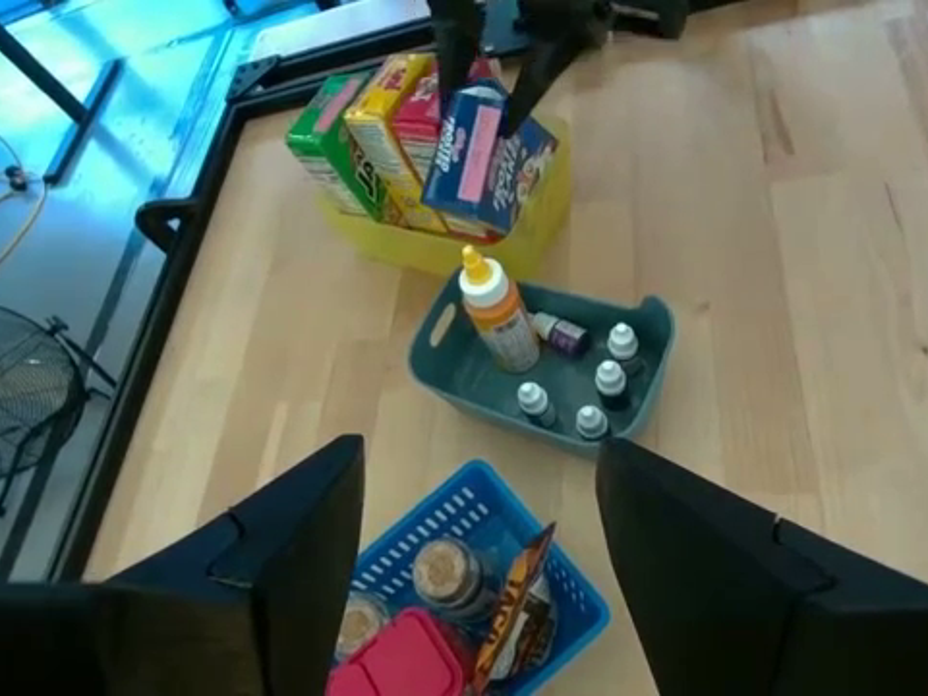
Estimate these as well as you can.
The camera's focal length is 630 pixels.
Q1. is the yellow tray at (401, 248) more right than the gripper fingers
(yes/no)
A1. No

Q2. With respect to the gripper, is the white-capped bottle at (534, 397) located on the left or on the right?
A2. The white-capped bottle at (534, 397)? right.

Q3. Is the cereal box at (323, 145) less than 37 inches away from the gripper tips or not? (yes/no)
A3. Yes

Q4. How far forward along the gripper's axis does the yellow tray at (401, 248) sit relative to the gripper's fingertips? Round it.
A4. Still 16 inches.

Q5. Give me the depth of the white-capped bottle at (534, 397). Round it.
A5. Approximately 15 inches.

